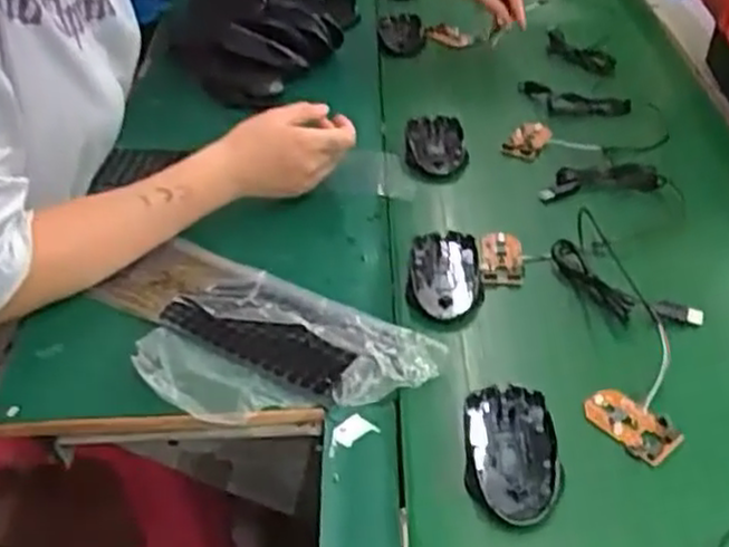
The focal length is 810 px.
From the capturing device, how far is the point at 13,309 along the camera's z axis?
0.72 m

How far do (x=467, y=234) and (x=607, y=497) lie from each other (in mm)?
270

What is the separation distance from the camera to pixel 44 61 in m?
0.68

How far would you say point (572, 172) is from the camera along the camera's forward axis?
2.697ft

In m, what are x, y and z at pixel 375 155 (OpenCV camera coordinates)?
(0.014, -0.130, 0.895)

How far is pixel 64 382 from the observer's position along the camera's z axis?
0.63 meters

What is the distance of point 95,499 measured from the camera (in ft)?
3.56

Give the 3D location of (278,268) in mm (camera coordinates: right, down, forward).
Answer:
(-76, -5, 735)

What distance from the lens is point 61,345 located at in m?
0.67

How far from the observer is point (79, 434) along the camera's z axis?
612 millimetres

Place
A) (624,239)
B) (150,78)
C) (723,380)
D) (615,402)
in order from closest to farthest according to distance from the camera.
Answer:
(615,402) → (723,380) → (624,239) → (150,78)

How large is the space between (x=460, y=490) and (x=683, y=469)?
177 mm

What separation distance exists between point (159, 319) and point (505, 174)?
39.0 centimetres

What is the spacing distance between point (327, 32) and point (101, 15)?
0.34 m

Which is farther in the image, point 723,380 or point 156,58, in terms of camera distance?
point 156,58

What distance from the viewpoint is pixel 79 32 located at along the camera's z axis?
74.3 centimetres

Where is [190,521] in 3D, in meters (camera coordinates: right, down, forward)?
(-0.265, 0.382, 1.273)

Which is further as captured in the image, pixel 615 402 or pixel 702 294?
pixel 702 294

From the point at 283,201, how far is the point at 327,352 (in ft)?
0.69

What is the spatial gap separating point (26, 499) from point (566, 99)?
84.2 centimetres

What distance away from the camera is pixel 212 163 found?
0.76 metres

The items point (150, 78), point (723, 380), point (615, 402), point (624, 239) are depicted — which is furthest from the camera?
point (150, 78)
